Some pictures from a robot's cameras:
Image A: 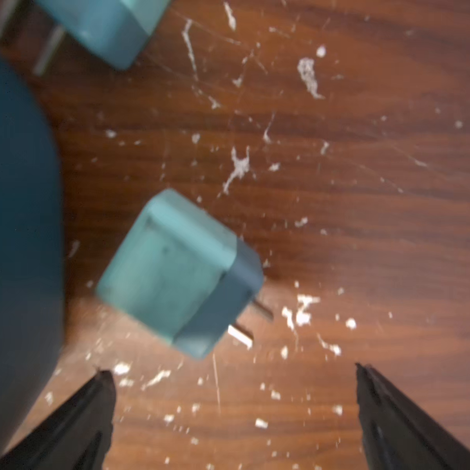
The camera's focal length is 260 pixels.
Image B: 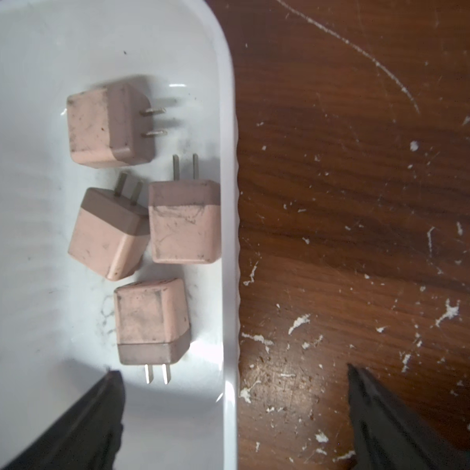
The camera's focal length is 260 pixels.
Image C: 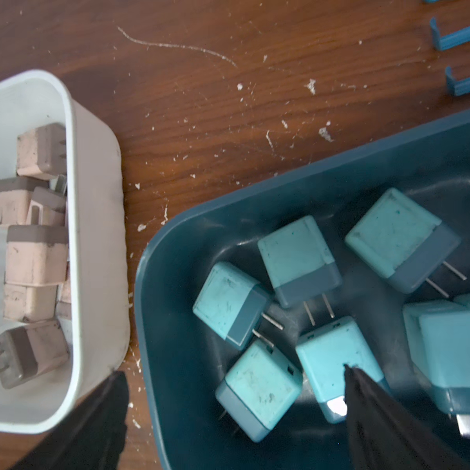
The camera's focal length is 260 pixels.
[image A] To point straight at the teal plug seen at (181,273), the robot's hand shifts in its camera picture up.
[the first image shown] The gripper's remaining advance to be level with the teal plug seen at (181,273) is 0.9 cm.
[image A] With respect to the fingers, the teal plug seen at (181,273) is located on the left.
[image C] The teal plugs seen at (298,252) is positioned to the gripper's right.
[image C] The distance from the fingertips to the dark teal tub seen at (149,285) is 9.0 cm.
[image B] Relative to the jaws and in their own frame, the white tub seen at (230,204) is 0.1 cm to the left, 5.1 cm up and 3.8 cm forward.
